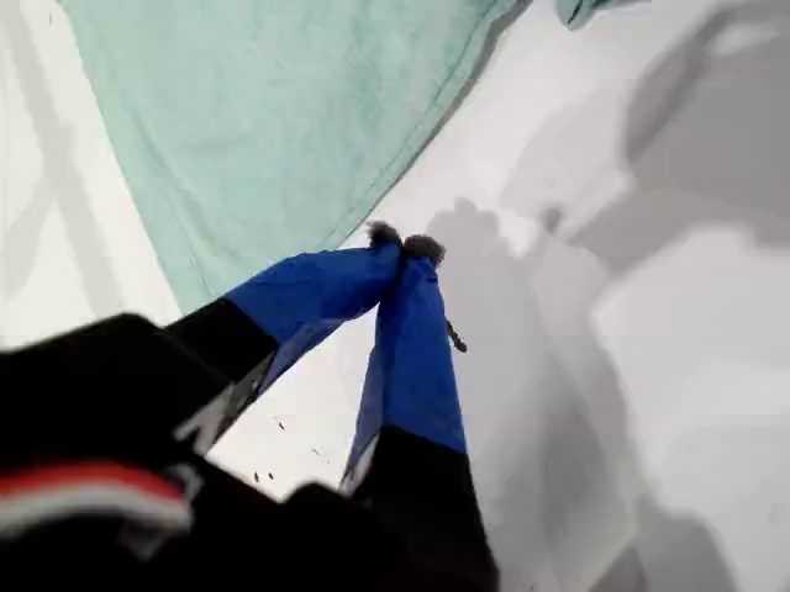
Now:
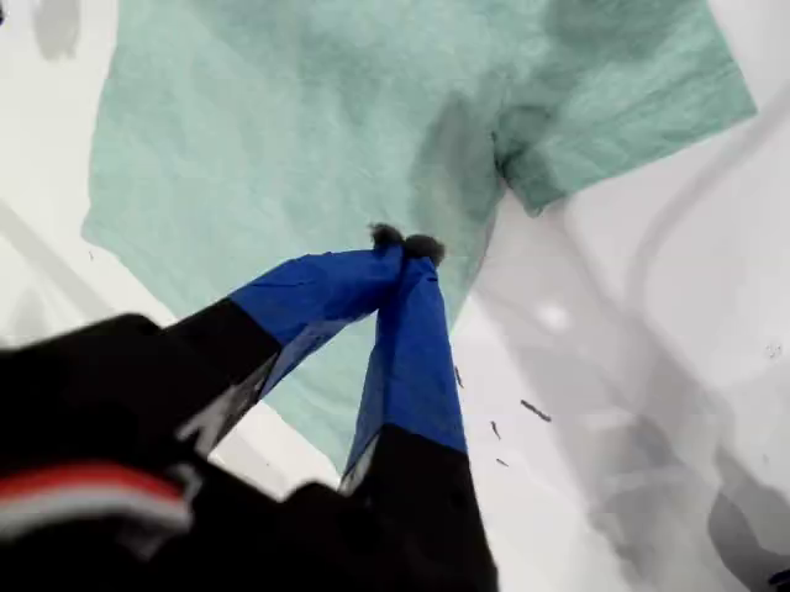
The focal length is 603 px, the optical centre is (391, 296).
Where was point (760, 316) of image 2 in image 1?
out of view
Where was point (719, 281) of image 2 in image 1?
out of view
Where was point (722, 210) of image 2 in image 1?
out of view
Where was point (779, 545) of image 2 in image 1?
out of view
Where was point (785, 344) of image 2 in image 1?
out of view
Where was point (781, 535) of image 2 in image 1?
out of view
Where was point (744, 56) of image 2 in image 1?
out of view
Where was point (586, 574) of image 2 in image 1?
out of view
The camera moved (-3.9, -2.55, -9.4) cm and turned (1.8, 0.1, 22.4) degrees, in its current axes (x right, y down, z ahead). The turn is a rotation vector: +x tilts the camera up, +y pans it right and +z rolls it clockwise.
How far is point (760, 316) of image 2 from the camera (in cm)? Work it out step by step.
Match in image 1: out of view, so can't triangulate
Depth ≈ 21.6 cm
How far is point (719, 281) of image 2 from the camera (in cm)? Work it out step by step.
Match in image 1: out of view, so can't triangulate
Depth ≈ 21.8 cm
